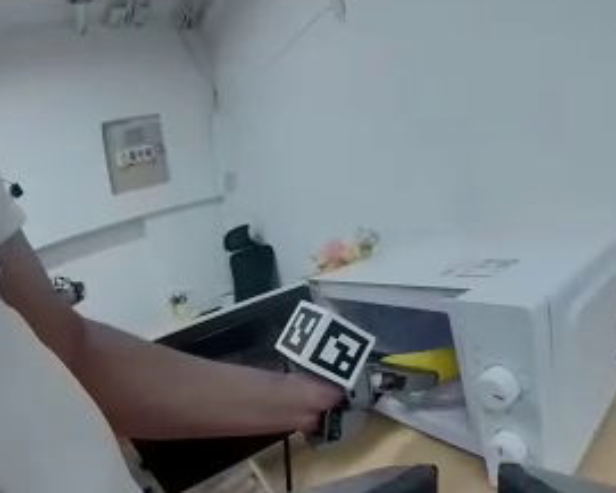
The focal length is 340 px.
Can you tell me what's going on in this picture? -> A person's arm reaches toward an open white microwave with a gripper device that has a black-and-white marker cube on it, near a yellow object.
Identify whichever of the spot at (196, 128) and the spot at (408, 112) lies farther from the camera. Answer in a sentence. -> Of the spot at (196, 128) and the spot at (408, 112), the more distant from the viewpoint is the spot at (196, 128).
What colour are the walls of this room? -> White
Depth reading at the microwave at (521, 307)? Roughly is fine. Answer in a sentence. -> Seen from the camera, the microwave at (521, 307) lies at a depth of 0.2 meters.
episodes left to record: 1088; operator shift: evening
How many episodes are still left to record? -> 1088 episodes
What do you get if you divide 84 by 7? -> Dividing 84 by 7 gives 12.
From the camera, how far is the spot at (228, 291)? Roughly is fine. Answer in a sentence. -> The distance from the camera to the spot at (228, 291) is 3.1 meters.
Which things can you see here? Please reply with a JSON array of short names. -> ["microwave", "person's arm", "marker cube", "gripper", "yellow object", "black office chair", "flowers", "wall panel", "control knobs"]
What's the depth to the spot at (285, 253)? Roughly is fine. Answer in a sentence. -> The distance between the camera and the spot at (285, 253) comes out to 2.5 meters.
